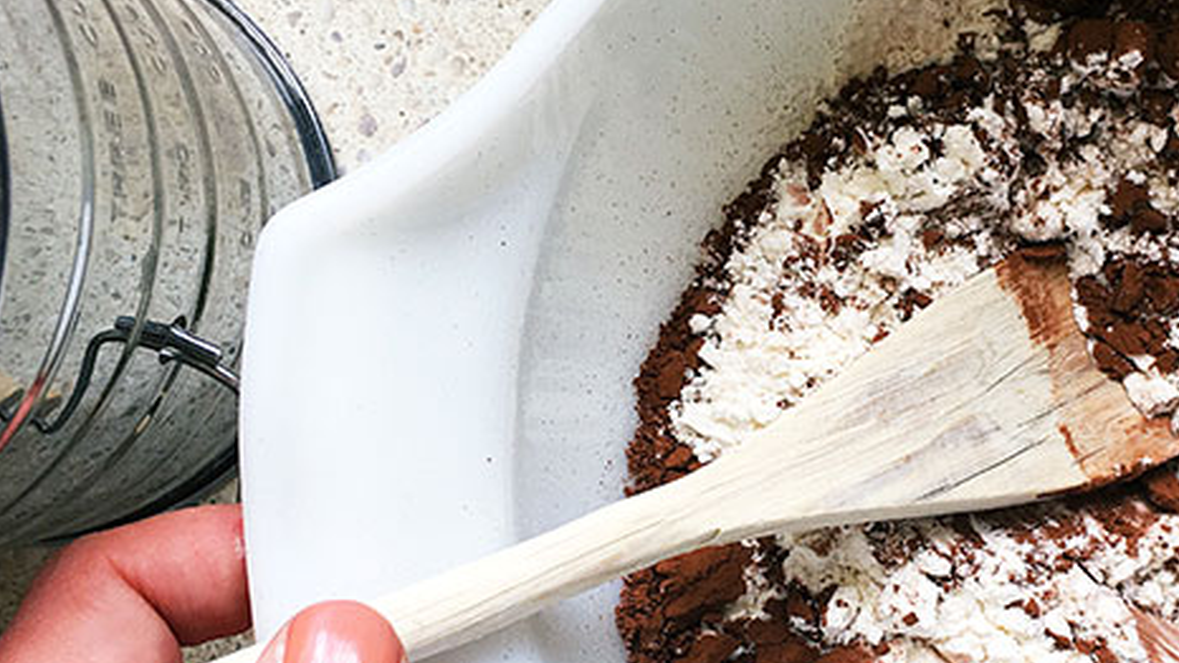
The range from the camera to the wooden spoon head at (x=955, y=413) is 32.1 centimetres.
